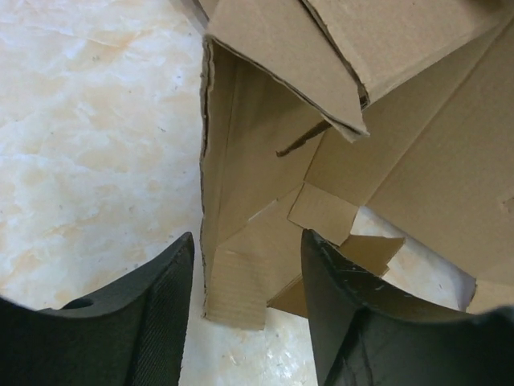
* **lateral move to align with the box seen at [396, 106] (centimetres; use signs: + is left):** -8
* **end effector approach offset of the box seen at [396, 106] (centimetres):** 7
